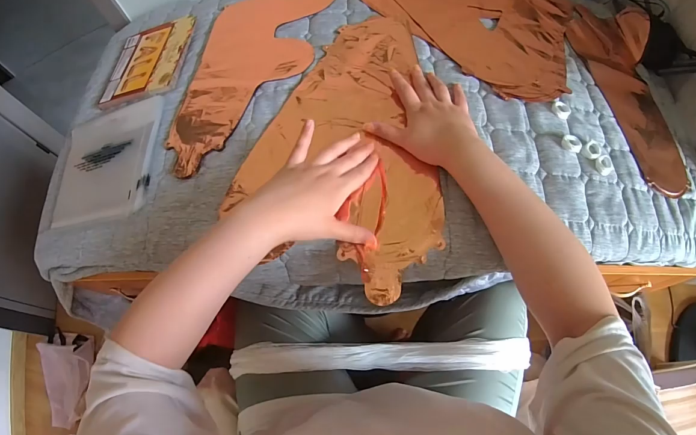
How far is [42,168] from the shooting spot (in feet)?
3.964

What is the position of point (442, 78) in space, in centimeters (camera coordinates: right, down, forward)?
(13.6, -20.5, 49.7)

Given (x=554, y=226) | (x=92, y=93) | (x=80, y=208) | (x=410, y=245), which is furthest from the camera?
(x=92, y=93)

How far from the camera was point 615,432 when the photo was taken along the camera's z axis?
194 mm

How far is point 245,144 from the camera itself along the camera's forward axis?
487 millimetres

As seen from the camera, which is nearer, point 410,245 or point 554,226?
point 554,226

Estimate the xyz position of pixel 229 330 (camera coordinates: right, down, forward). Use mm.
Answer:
(-219, 204, 634)

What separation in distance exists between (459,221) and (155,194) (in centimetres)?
40.7

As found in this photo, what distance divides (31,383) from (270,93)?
5.312 ft

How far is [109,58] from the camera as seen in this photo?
0.614 meters

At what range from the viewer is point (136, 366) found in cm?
29.6

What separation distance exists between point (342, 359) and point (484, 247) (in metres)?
0.318

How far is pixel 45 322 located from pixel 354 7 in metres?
1.598

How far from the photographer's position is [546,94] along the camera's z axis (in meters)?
0.470

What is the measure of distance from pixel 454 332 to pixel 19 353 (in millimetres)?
1771

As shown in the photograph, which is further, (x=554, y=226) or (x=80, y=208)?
(x=80, y=208)

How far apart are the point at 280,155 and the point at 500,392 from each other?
0.486 meters

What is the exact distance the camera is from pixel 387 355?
0.592 metres

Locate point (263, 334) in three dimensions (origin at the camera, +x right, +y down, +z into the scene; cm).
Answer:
(-15.5, 21.1, 63.7)

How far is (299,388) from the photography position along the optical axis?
568 mm

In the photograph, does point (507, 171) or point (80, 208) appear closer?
point (507, 171)

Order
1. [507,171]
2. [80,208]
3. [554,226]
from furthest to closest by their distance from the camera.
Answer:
1. [80,208]
2. [507,171]
3. [554,226]

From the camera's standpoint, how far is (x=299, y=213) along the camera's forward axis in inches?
14.91
